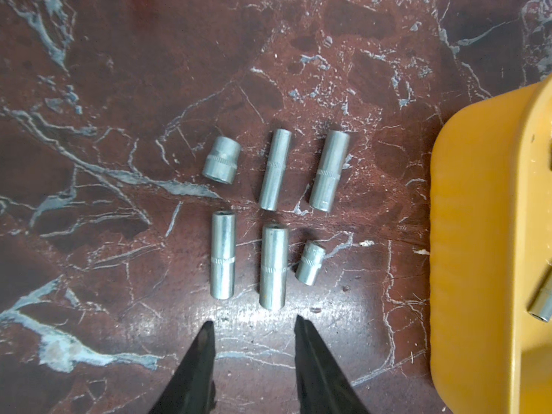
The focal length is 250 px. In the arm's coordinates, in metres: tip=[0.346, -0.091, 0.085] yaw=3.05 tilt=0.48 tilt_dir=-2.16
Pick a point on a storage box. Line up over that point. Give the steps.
Storage box: pixel (481, 237)
Spot straight below the gripper: (233, 273)
Error right in the picture ~ 0.138 m
Error up in the picture ~ 0.021 m
Picture right, in the arm's axes = (cos(yaw), sin(yaw)) = (cos(3.05), sin(3.05)) = (-0.996, 0.091)
Picture up, in the arm's axes = (-sin(yaw), cos(yaw)) = (-0.091, -0.996)
Move = error right * picture right + error up * picture up = 0.138 * (-0.996, 0.091) + 0.021 * (-0.091, -0.996) = (-0.139, -0.008) m
New position = tip + move = (0.346, -0.091) + (-0.139, -0.008) = (0.207, -0.099) m
Length of the move = sqrt((-0.139)**2 + (-0.008)**2) = 0.139 m
Lined up before moving (within 0.02 m)? 0.139 >= 0.02, so no
